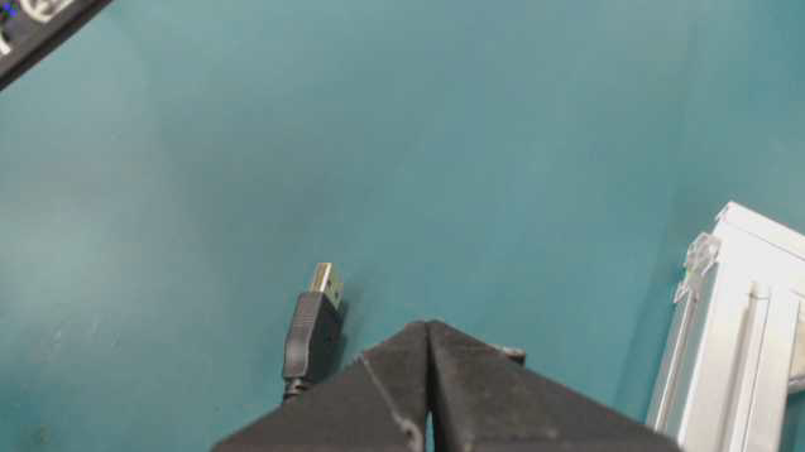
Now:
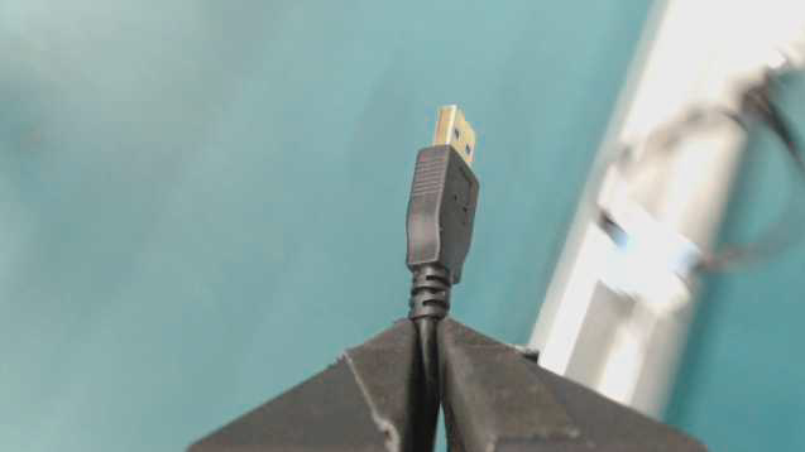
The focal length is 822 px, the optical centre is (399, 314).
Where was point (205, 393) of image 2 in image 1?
out of view
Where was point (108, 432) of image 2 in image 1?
out of view
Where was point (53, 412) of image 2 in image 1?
out of view
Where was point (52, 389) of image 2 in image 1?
out of view
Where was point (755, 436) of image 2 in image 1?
out of view
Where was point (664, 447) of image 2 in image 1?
on the gripper
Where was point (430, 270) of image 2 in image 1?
moved
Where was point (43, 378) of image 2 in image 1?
out of view
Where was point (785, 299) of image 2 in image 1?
out of view
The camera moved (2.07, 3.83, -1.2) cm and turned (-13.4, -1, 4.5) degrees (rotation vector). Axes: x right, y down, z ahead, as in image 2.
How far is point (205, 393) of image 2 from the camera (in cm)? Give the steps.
Same point in image 1: out of view, so can't triangulate
Estimated depth ≈ 21.3 cm
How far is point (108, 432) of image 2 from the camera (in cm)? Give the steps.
Same point in image 1: out of view, so can't triangulate
Estimated depth ≈ 20.5 cm
